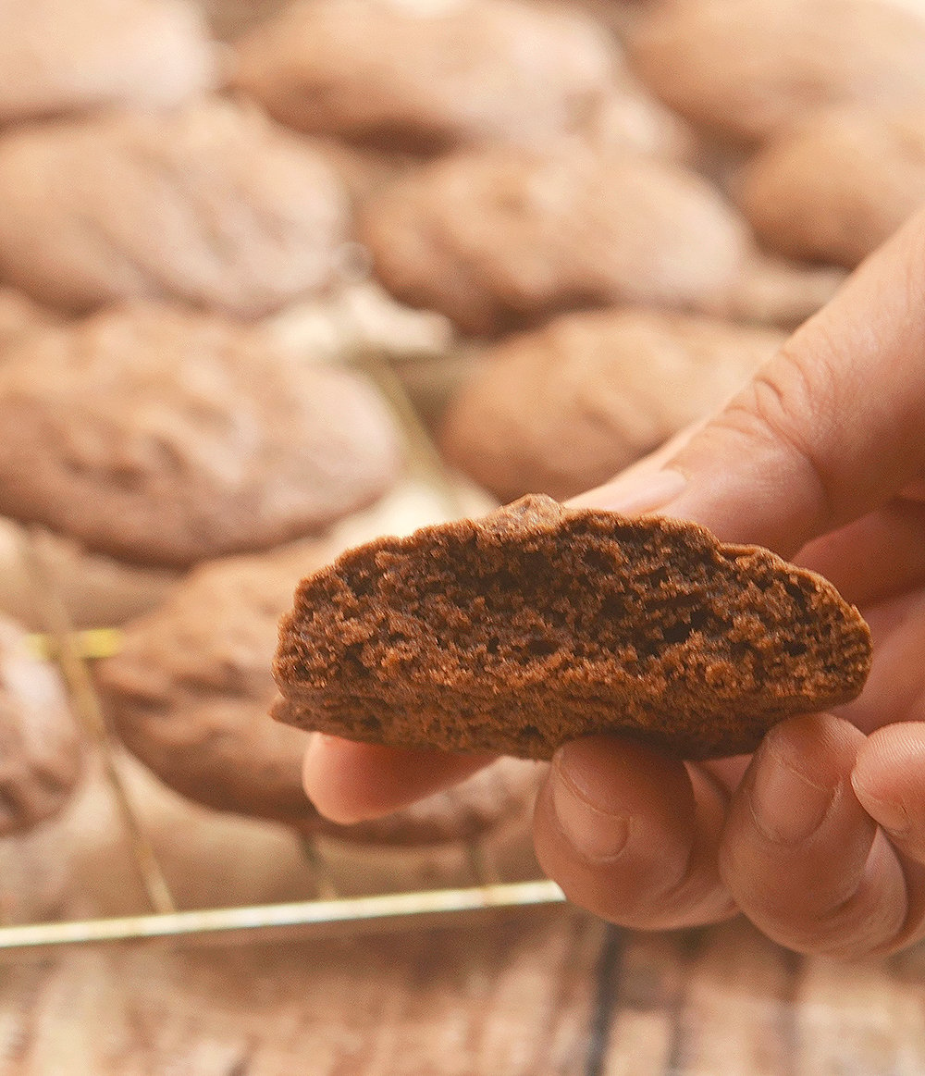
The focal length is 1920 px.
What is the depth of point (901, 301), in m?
0.252
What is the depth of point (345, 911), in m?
0.288
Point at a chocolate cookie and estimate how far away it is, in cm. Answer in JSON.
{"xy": [566, 635], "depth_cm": 21.1}
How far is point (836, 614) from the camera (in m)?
0.202
